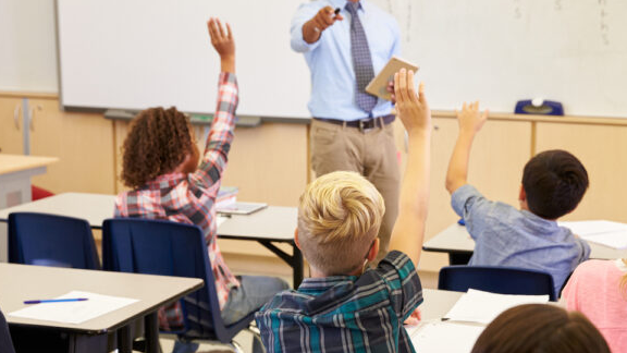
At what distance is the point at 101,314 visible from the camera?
2742 millimetres

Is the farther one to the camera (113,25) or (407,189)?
(113,25)

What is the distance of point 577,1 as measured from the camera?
17.6 ft

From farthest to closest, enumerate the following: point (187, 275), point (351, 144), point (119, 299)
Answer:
point (351, 144) > point (187, 275) > point (119, 299)

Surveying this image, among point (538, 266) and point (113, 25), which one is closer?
point (538, 266)

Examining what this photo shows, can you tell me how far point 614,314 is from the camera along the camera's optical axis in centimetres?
193

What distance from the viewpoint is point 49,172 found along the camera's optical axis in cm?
682

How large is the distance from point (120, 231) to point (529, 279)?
4.69 ft

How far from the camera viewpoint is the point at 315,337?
1.98 meters

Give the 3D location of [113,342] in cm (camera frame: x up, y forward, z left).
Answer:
(-48, 299, 58)

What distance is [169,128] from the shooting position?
3.50 meters

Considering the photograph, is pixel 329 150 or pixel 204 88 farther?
pixel 204 88

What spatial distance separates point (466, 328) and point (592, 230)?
5.13 feet

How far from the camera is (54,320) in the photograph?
2.69m

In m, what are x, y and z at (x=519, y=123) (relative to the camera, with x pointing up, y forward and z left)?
(0.28, 5.51, -1.11)

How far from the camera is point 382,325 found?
6.45 ft

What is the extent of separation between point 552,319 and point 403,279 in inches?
40.5

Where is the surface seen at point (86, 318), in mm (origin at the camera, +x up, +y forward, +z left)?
(-371, 2698, 592)

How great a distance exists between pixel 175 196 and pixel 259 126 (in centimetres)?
266

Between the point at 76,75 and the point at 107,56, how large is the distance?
0.26m

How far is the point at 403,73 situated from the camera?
229 centimetres

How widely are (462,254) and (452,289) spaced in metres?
0.79

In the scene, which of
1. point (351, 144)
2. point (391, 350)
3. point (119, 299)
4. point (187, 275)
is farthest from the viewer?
point (351, 144)
